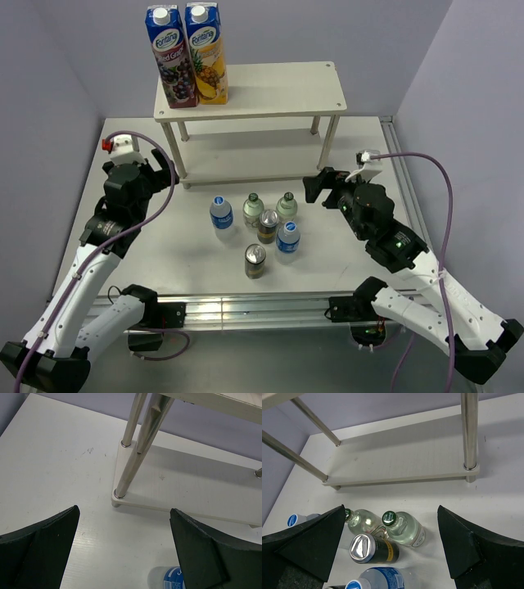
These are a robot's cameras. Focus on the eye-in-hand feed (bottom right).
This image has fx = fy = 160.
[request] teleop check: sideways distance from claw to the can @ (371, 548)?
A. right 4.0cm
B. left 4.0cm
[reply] B. left 4.0cm
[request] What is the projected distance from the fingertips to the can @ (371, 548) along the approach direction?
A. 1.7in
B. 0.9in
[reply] B. 0.9in
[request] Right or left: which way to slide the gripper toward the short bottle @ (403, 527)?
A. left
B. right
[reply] B. right
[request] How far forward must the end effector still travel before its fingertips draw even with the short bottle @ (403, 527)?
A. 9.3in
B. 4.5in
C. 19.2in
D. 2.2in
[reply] D. 2.2in
